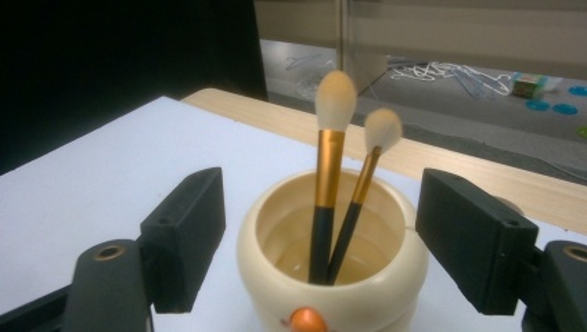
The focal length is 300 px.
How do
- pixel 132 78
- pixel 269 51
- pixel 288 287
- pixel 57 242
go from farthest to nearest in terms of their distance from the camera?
pixel 269 51 > pixel 132 78 > pixel 57 242 > pixel 288 287

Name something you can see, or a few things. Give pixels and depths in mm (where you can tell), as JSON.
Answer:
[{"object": "larger brush", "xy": [330, 158], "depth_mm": 179}, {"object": "smaller brush", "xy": [367, 172], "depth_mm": 175}, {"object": "cream ringed pot", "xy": [332, 284]}]

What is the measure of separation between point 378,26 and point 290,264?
4.756 ft

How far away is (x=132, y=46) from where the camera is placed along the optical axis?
822 millimetres

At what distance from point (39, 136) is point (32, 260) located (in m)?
0.528

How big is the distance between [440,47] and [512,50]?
266 mm

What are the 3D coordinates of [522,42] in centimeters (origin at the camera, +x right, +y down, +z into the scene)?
(88.8, -48.0, 115.4)

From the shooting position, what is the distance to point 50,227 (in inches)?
12.57

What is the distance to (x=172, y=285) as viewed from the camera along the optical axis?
71 mm

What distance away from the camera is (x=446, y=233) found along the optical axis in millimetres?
87

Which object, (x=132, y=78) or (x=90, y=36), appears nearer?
(x=90, y=36)

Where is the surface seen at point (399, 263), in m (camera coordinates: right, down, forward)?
(0.048, 0.044, 0.136)

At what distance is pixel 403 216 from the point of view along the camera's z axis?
0.157 m

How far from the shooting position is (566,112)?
4.979 ft

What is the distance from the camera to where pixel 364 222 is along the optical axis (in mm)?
208

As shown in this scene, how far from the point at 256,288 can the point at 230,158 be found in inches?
10.09

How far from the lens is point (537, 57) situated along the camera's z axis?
1152mm

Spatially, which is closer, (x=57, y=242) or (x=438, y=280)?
(x=438, y=280)
